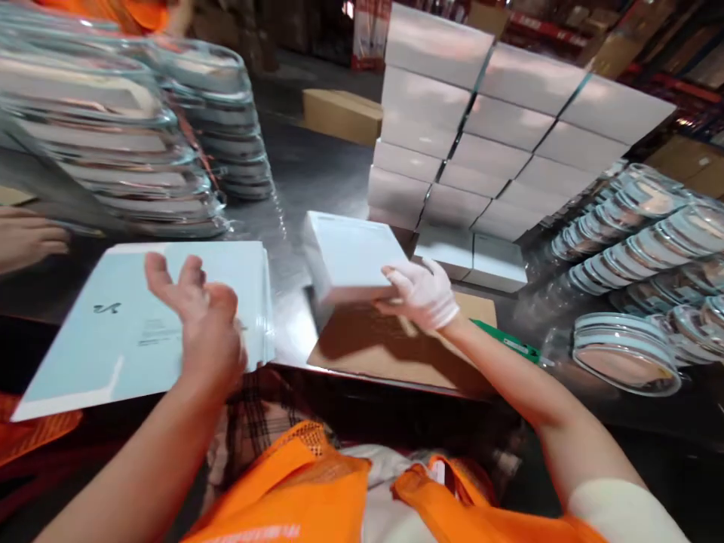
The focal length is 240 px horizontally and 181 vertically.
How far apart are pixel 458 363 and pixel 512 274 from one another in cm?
28.3

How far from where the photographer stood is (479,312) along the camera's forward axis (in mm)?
482

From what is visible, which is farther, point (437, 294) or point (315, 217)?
point (315, 217)

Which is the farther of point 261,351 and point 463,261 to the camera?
point 463,261

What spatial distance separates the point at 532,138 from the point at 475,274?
34.8 cm

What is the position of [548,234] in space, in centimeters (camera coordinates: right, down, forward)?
(71.7, -19.3, 78.9)

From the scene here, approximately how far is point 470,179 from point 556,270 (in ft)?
1.753

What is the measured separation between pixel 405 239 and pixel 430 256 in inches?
7.62

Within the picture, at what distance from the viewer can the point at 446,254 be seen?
1.706 feet

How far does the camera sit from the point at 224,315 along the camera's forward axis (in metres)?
0.237

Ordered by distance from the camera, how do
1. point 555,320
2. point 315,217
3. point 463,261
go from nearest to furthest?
point 315,217, point 463,261, point 555,320

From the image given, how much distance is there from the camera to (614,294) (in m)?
0.535

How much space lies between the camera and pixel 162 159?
1.438 ft

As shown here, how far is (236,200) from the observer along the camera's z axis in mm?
745

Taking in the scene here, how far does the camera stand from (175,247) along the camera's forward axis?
497 millimetres

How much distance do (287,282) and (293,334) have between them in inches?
6.08

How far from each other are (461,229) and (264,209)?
1.783 ft

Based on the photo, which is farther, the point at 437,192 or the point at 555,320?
the point at 555,320

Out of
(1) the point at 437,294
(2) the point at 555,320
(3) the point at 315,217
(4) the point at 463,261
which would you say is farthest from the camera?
(2) the point at 555,320

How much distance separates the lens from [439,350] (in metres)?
0.419

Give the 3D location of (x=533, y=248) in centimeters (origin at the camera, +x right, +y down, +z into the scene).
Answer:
(66.4, -11.8, 80.7)

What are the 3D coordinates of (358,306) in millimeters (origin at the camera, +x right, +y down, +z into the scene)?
(-2, 91, 479)

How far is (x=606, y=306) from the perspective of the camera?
1.817 ft
